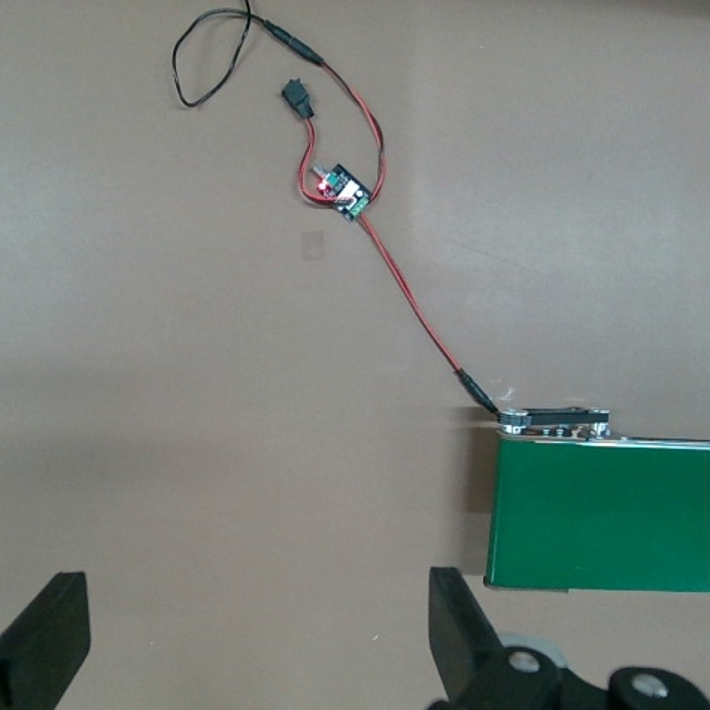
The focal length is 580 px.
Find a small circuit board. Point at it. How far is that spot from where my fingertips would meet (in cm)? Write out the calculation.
Where the fingertips would meet: pixel (262, 583), depth: about 16.4 cm
Small circuit board: pixel (339, 185), depth: about 57.9 cm
Forward = object depth - fingertip depth = 57.9 - 16.4 = 41.5 cm
Right of the fingertips: about 5.1 cm
Down from the fingertips: about -24.1 cm
Distance = sqrt(forward^2 + right^2 + down^2) = sqrt(41.5^2 + 5.1^2 + (-24.1)^2) = 48.3 cm
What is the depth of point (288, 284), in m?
0.599
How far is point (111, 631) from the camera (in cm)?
64.2
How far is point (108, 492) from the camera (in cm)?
62.2
